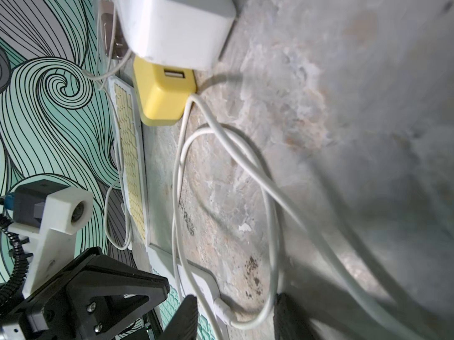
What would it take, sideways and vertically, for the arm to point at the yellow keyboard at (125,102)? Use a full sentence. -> In the plane normal to the approach direction, the tool must move to align with the yellow keyboard at (125,102) by 146 millimeters left and 55 millimeters up.
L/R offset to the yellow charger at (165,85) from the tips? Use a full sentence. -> Measured left/right from the fingertips, the yellow charger at (165,85) sits 39 millimeters left.
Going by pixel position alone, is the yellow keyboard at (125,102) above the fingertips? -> Yes.
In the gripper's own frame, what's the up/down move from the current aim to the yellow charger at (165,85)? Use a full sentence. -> In tool coordinates, the vertical delta from the gripper's pointing axis to the yellow charger at (165,85) is 82 millimeters up.
